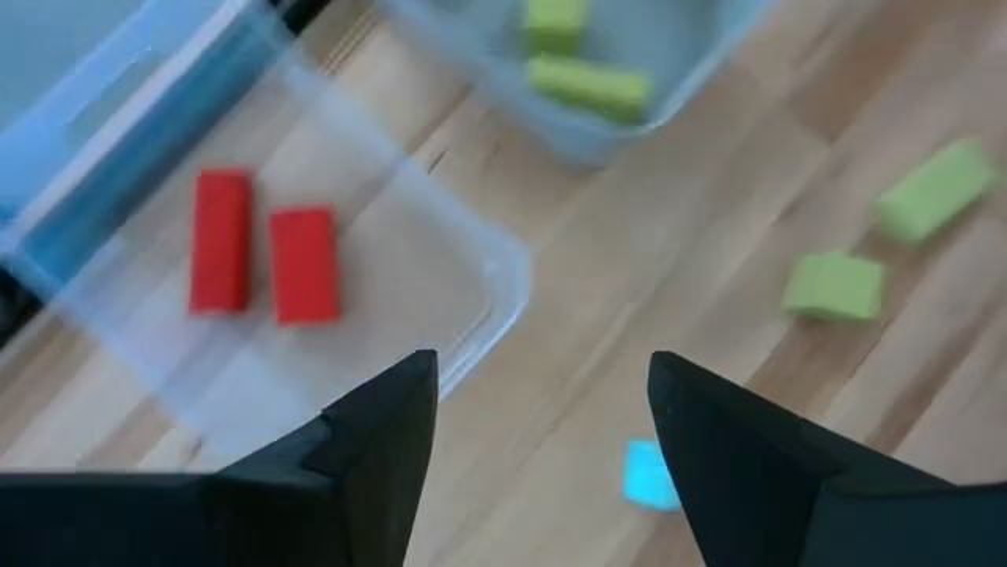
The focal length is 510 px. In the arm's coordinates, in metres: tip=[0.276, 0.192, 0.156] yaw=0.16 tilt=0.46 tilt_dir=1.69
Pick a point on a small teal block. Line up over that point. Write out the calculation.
Small teal block: pixel (649, 490)
Spot straight below the gripper: (520, 359)
Gap right in the image ~ 0.066 m
Gap up in the image ~ -0.067 m
Image right, in the arm's axes = (cos(yaw), sin(yaw)) = (cos(0.16), sin(0.16)) = (0.987, 0.159)
Image up, in the arm's axes = (-sin(yaw), cos(yaw)) = (-0.159, 0.987)
Move = gap right * image right + gap up * image up = 0.066 * (0.987, 0.159) + (-0.067) * (-0.159, 0.987) = (0.076, -0.056) m
Goal = tip + move = (0.276, 0.192) + (0.076, -0.056) = (0.352, 0.136) m
Distance to move = sqrt(0.076**2 + (-0.056)**2) = 0.094 m
Lined up before moving (within 0.02 m)? 0.094 >= 0.02, so no
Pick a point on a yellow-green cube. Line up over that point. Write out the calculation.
Yellow-green cube: pixel (586, 85)
Spot straight below the gripper: (520, 359)
Gap right in the image ~ 0.033 m
Gap up in the image ~ 0.141 m
Image right, in the arm's axes = (cos(yaw), sin(yaw)) = (cos(0.16), sin(0.16)) = (0.987, 0.159)
Image up, in the arm's axes = (-sin(yaw), cos(yaw)) = (-0.159, 0.987)
Move = gap right * image right + gap up * image up = 0.033 * (0.987, 0.159) + 0.141 * (-0.159, 0.987) = (0.010, 0.144) m
Goal = tip + move = (0.276, 0.192) + (0.010, 0.144) = (0.286, 0.336) m
Distance to move = sqrt(0.010**2 + 0.144**2) = 0.144 m
Lined up before moving (within 0.02 m)? 0.144 >= 0.02, so no
